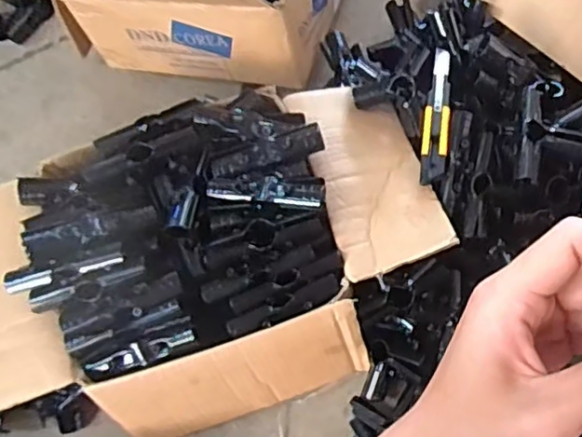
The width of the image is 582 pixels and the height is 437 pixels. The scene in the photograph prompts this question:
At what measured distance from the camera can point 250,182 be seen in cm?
72.1

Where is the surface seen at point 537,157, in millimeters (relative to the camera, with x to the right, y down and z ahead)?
(291, -74, 692)

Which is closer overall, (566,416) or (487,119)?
(566,416)

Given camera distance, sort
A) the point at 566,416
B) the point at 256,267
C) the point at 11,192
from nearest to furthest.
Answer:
the point at 566,416, the point at 256,267, the point at 11,192

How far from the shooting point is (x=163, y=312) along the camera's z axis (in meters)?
0.699

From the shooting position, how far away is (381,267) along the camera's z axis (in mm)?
701

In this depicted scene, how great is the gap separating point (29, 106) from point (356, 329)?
0.619 meters

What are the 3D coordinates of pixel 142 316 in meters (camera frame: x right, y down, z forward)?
(-0.153, 0.107, 0.698)

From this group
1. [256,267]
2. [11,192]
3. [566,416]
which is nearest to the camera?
[566,416]

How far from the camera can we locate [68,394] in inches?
32.69

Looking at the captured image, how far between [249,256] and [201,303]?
72 mm

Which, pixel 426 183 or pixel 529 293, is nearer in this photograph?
pixel 529 293

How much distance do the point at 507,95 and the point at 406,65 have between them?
14.0cm

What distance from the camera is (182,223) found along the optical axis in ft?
2.341

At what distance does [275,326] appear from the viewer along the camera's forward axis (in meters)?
0.688

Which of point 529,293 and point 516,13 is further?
point 516,13

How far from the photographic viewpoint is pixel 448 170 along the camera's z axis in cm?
74.7

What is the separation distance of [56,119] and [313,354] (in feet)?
1.817

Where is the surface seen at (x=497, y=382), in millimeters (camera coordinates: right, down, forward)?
(84, 67, 235)

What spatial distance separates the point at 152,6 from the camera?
87.9cm

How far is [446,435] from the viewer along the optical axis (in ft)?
0.803

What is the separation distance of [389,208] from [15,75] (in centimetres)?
65.9

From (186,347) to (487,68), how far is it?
503mm
